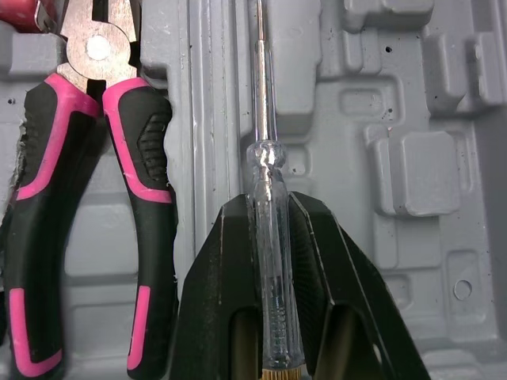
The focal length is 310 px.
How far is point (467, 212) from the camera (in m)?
0.12
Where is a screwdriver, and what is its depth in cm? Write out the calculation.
Position in the image: (268, 195)
Endpoints: (250, 191), (286, 189)
Size in pixels = √((286 - 250)² + (191 - 189)²) = 36 px
Physical size ≈ 1.2 cm
Depth = focal length × physical size / size in pixels = 310 × 1.2 / 36 = 10.3 cm
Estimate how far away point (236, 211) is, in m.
0.09
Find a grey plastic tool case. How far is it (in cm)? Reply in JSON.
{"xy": [391, 86], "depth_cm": 11.9}
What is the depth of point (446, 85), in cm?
11.7
